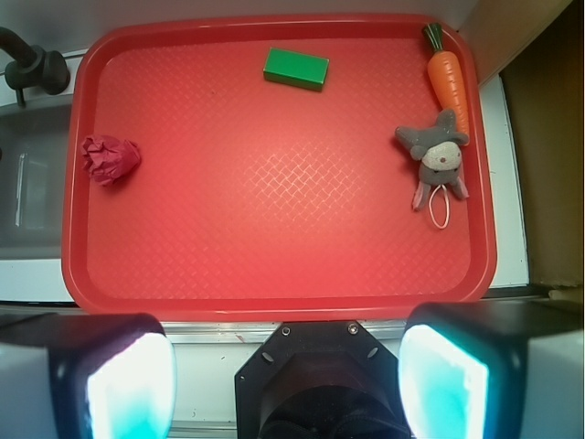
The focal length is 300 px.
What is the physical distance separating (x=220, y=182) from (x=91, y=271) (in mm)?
160

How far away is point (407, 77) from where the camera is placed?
1.003 feet

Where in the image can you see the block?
[297,69]

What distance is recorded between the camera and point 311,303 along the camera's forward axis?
281mm

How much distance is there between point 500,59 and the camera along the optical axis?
0.855ft

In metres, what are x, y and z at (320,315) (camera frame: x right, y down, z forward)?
(0.038, 0.083, 0.272)

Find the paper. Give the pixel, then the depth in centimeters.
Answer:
[111,160], 26.9 centimeters

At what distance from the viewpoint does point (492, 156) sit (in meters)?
0.297

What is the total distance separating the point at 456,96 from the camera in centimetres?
28.3

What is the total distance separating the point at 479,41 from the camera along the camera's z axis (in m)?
0.283

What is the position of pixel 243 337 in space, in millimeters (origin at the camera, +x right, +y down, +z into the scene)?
(-33, 109, 286)

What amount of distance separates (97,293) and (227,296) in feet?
0.432

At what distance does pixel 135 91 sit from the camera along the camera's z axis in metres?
0.316

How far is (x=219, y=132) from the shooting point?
0.307m

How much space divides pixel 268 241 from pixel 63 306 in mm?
230

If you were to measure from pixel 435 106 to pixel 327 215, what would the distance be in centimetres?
16.0
